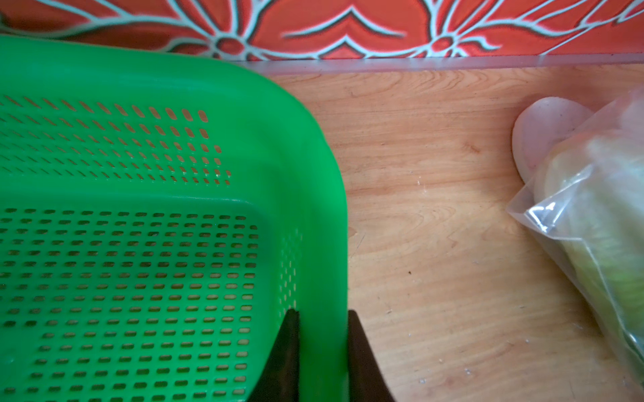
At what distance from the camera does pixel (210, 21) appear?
Approximately 19.5 cm
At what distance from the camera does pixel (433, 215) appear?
Approximately 20.1 cm
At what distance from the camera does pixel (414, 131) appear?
Approximately 22.3 cm
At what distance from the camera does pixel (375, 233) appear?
Approximately 18.9 cm
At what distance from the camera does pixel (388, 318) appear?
Approximately 17.3 cm
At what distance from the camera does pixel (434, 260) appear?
Approximately 19.0 cm
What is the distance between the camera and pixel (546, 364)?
Approximately 17.8 cm
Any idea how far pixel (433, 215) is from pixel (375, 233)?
Approximately 5.7 cm
